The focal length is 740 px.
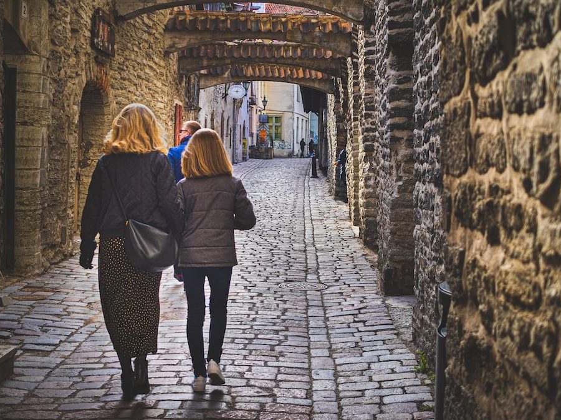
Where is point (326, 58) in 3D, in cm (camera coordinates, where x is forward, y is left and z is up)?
(1767, -111, 364)

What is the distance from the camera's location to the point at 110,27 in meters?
11.2

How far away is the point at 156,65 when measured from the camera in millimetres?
14870

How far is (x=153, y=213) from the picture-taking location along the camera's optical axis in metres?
4.17

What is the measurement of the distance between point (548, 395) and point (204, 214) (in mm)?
2814

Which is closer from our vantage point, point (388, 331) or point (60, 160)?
point (388, 331)

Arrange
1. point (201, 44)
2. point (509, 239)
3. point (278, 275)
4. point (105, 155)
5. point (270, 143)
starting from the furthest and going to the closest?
point (270, 143)
point (201, 44)
point (278, 275)
point (105, 155)
point (509, 239)

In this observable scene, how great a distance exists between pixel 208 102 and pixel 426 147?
2279 cm

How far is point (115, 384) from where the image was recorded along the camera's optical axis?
14.7 ft

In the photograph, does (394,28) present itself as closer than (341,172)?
Yes

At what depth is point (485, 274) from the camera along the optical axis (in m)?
2.30

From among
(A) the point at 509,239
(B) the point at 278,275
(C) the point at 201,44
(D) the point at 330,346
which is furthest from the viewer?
(C) the point at 201,44

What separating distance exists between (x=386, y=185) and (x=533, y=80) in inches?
224

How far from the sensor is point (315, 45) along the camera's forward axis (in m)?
15.3

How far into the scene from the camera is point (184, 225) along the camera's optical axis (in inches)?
170

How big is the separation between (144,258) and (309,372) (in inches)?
56.0

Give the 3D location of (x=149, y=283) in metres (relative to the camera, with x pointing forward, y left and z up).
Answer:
(4.20, 0.75, -0.42)

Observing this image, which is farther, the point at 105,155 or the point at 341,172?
the point at 341,172

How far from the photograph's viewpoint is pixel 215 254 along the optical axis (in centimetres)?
428

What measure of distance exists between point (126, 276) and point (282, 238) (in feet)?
24.3

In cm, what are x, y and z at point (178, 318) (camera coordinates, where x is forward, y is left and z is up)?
(623, 86, -93)

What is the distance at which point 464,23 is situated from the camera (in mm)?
2436

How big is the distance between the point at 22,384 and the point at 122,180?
4.64 feet
